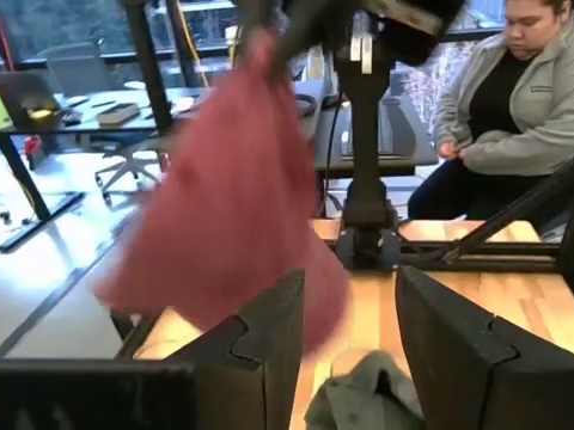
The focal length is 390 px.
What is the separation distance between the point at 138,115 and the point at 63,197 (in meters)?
1.583

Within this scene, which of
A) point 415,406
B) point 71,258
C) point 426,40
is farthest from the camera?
point 71,258

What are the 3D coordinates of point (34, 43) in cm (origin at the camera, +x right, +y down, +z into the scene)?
(-208.2, -141.9, 337.0)

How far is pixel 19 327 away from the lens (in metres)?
2.070

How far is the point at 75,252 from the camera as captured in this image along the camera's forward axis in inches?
104.23

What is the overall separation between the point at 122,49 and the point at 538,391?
3.832 meters

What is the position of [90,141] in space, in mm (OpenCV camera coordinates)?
(-1583, -594, 3261)

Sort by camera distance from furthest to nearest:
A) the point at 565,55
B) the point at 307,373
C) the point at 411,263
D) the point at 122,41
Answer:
the point at 122,41
the point at 565,55
the point at 411,263
the point at 307,373

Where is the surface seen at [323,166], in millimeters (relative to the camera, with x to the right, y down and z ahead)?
(102, -132, 1058)

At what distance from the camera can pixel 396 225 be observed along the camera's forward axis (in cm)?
81.6

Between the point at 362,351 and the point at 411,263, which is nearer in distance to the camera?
the point at 362,351

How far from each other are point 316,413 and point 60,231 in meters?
3.033

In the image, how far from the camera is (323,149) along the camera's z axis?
1113 millimetres

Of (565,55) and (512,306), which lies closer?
(512,306)

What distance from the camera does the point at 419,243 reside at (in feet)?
2.555

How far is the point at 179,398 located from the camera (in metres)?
0.036

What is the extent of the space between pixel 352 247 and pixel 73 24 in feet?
11.534

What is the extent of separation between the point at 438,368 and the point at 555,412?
35 millimetres

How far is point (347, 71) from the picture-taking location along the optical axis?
51.9 centimetres

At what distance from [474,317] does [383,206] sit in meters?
0.597

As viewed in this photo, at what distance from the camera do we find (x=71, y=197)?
329.9 cm

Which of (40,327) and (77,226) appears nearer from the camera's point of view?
(40,327)

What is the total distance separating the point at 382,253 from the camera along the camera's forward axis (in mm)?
741
